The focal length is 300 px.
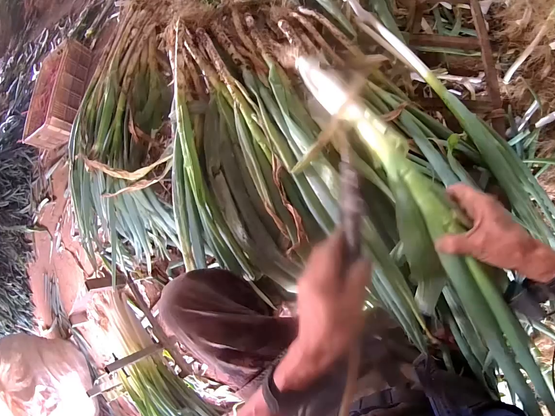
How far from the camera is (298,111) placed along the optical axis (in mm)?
556

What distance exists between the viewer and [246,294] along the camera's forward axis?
1.922 feet

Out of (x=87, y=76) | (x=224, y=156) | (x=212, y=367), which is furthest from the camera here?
(x=87, y=76)

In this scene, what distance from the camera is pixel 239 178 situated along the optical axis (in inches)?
24.53

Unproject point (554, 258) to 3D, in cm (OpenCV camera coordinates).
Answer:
(29.2, 6.4, 21.3)

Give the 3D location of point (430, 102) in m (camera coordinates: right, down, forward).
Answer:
(0.494, -0.349, 0.839)

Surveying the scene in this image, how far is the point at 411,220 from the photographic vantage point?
344 mm

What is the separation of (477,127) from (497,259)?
28.8 cm

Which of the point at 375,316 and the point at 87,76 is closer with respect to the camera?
the point at 375,316

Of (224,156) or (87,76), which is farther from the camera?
(87,76)

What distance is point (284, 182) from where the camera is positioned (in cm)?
56.8

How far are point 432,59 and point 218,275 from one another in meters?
0.996

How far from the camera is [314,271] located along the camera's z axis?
0.310 metres

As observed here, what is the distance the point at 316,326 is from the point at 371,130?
27.2 cm

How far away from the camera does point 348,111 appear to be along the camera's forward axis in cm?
41.8

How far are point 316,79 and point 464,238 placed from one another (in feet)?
1.250

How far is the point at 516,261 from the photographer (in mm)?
231

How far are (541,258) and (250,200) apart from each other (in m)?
0.521

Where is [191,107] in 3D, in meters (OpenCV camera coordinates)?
(-0.213, -0.232, 0.662)

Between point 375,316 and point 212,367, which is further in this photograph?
point 375,316

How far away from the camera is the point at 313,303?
11.73 inches

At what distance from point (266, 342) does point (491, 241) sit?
1.259 feet

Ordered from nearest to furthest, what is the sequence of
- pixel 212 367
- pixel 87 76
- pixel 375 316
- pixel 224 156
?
1. pixel 212 367
2. pixel 375 316
3. pixel 224 156
4. pixel 87 76
